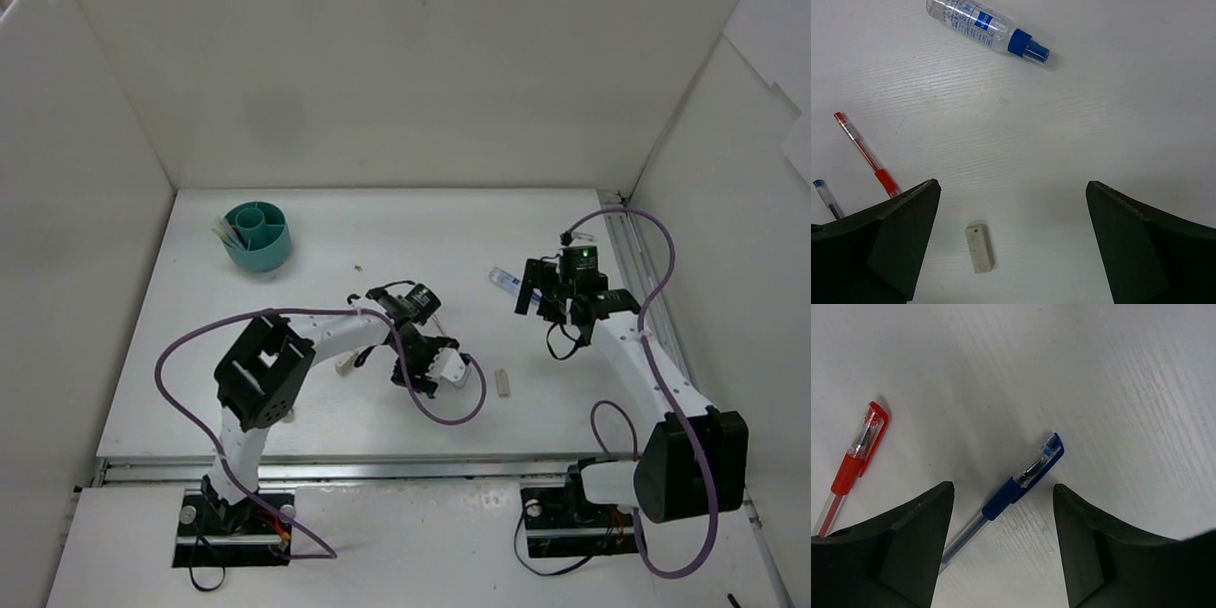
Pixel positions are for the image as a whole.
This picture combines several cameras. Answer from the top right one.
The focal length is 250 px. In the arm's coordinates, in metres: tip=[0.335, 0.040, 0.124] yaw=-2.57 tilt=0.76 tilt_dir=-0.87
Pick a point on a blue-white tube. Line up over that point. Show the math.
Blue-white tube: pixel (988, 30)
Spot straight below the gripper: (1027, 158)
Error right in the picture ≈ -0.034 m
Error up in the picture ≈ 0.123 m
Picture right, in the arm's axes = (cos(yaw), sin(yaw)) = (cos(-2.57), sin(-2.57)) = (-0.841, -0.541)
Picture up, in the arm's axes = (-sin(yaw), cos(yaw)) = (0.541, -0.841)
Move = error right * picture right + error up * picture up = -0.034 * (-0.841, -0.541) + 0.123 * (0.541, -0.841) = (0.095, -0.085) m
Target = tip + move = (0.335, 0.040) + (0.095, -0.085) = (0.430, -0.045) m
Length of the move = sqrt(0.095^2 + (-0.085)^2) = 0.127 m
Already lined up (within 0.02 m)? 0.127 >= 0.02, so no
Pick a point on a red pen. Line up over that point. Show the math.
Red pen: pixel (868, 157)
Spot straight below the gripper: (1027, 158)
Error right in the picture ≈ -0.186 m
Error up in the picture ≈ -0.001 m
Picture right, in the arm's axes = (cos(yaw), sin(yaw)) = (cos(-2.57), sin(-2.57)) = (-0.841, -0.541)
Picture up, in the arm's axes = (-sin(yaw), cos(yaw)) = (0.541, -0.841)
Move = error right * picture right + error up * picture up = -0.186 * (-0.841, -0.541) + (-0.001) * (0.541, -0.841) = (0.156, 0.101) m
Target = tip + move = (0.335, 0.040) + (0.156, 0.101) = (0.491, 0.141) m
Length of the move = sqrt(0.156^2 + 0.101^2) = 0.186 m
Already lined up (within 0.02 m)? 0.186 >= 0.02, so no
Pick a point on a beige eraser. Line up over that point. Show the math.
Beige eraser: pixel (979, 248)
Spot straight below the gripper: (1027, 158)
Error right in the picture ≈ -0.053 m
Error up in the picture ≈ -0.101 m
Picture right, in the arm's axes = (cos(yaw), sin(yaw)) = (cos(-2.57), sin(-2.57)) = (-0.841, -0.541)
Picture up, in the arm's axes = (-sin(yaw), cos(yaw)) = (0.541, -0.841)
Move = error right * picture right + error up * picture up = -0.053 * (-0.841, -0.541) + (-0.101) * (0.541, -0.841) = (-0.010, 0.114) m
Target = tip + move = (0.335, 0.040) + (-0.010, 0.114) = (0.325, 0.154) m
Length of the move = sqrt((-0.010)^2 + 0.114^2) = 0.114 m
Already lined up (within 0.02 m)? 0.114 >= 0.02, so no
